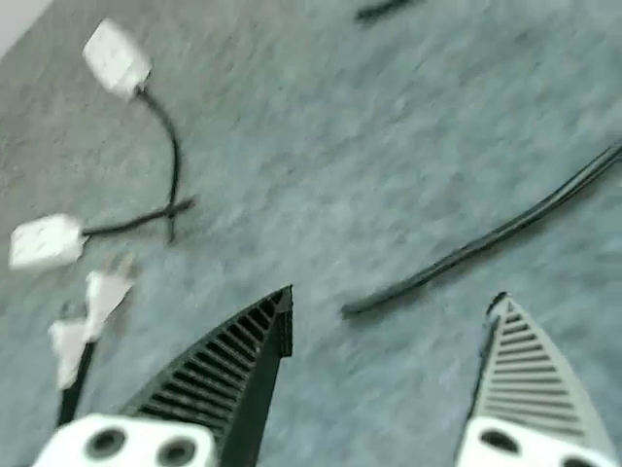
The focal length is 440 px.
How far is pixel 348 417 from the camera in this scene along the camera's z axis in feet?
0.567

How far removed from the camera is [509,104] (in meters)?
0.165

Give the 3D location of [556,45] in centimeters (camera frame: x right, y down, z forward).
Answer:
(9.0, -6.9, 16.0)

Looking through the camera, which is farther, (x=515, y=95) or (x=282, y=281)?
(x=282, y=281)

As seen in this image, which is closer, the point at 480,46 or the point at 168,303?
the point at 480,46

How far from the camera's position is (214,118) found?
0.814 ft

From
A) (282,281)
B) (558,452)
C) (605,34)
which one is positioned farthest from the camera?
(282,281)

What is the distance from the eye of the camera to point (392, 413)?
164 millimetres

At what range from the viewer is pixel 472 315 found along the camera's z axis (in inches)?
6.15

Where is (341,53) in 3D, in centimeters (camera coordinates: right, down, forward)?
(1.5, -8.6, 21.1)

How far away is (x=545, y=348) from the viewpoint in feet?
0.316

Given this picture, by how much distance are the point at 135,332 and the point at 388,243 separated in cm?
15.5

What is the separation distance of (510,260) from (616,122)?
5.6 cm

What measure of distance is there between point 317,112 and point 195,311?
0.385 feet

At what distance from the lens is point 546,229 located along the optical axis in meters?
0.150

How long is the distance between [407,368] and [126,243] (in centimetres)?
18.5

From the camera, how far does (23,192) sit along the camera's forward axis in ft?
1.130

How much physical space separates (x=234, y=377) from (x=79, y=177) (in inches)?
10.54

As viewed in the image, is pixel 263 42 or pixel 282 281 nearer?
pixel 282 281

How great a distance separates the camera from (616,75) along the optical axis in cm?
14.8

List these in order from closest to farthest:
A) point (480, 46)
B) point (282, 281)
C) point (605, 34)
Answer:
point (605, 34) < point (480, 46) < point (282, 281)

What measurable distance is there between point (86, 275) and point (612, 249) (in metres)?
0.279

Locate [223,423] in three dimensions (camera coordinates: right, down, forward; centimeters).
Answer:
(-1.6, 3.5, 8.2)
